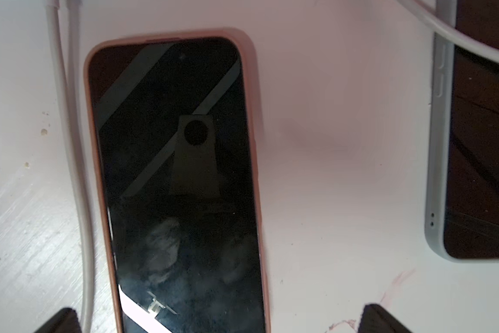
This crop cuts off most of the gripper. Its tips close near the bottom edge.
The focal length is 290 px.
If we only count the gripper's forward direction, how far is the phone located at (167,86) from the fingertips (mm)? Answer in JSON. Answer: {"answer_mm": 71}
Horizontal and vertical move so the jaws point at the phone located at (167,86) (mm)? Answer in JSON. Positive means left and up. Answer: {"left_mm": 25, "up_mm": 53}
